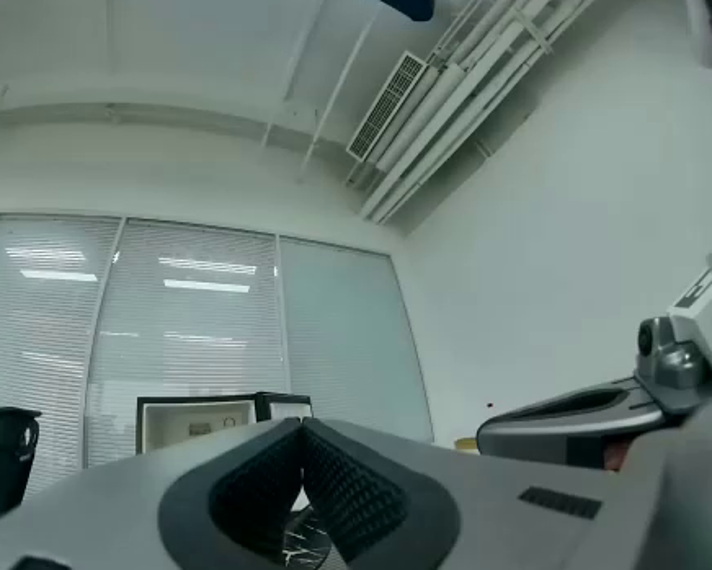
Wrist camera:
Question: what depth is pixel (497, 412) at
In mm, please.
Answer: 1421 mm.

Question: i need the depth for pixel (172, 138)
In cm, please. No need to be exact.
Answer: 163 cm.

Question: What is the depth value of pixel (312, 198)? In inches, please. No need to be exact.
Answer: 83 in.

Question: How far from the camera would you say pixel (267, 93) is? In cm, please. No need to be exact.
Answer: 165 cm.

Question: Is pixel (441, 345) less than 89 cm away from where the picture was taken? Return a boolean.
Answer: False

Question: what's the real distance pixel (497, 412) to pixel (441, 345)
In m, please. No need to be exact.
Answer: 0.62 m.

